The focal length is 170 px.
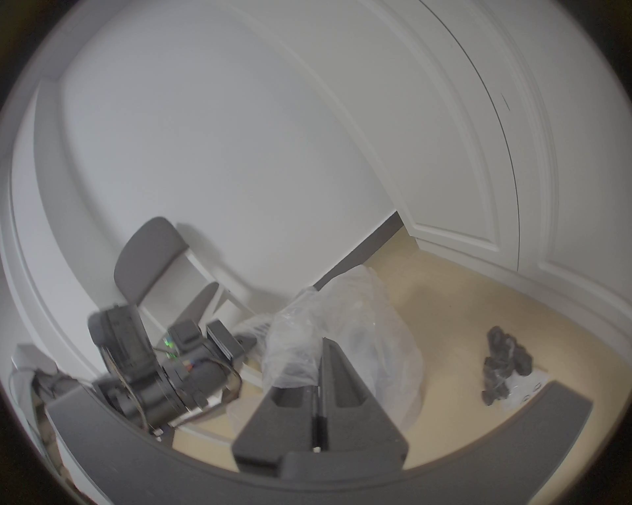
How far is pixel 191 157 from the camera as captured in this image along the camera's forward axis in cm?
52.4

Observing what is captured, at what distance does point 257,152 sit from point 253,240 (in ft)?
1.18

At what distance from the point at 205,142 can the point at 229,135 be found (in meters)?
0.10

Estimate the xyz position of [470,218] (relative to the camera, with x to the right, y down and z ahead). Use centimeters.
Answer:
(35.2, -7.9, 29.8)

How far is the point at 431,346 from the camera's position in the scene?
1.164ft

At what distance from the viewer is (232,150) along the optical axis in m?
0.56

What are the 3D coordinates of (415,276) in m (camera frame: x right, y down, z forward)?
(0.366, 0.082, 0.562)

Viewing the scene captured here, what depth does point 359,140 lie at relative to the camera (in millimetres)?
430

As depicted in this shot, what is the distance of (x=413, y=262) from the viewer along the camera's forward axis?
0.61 meters

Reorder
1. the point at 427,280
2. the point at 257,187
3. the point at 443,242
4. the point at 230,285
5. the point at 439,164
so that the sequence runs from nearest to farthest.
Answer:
1. the point at 439,164
2. the point at 443,242
3. the point at 427,280
4. the point at 257,187
5. the point at 230,285

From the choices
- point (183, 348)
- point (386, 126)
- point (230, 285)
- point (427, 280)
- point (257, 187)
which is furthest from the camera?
point (230, 285)

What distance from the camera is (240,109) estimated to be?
1.684 feet

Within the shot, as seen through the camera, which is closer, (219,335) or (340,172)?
(219,335)

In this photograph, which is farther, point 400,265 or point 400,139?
point 400,265

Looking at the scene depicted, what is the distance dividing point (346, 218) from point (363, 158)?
0.29 meters

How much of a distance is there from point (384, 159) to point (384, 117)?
13.2cm

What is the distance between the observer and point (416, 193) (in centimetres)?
40.9

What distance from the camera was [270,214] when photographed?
2.206 feet

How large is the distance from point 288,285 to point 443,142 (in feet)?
2.46

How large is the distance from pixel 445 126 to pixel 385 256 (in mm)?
613

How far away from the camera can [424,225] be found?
0.49 m

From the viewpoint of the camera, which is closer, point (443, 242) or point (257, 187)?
point (443, 242)

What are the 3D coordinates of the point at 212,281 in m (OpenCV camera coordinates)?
(-0.398, 0.106, 0.588)
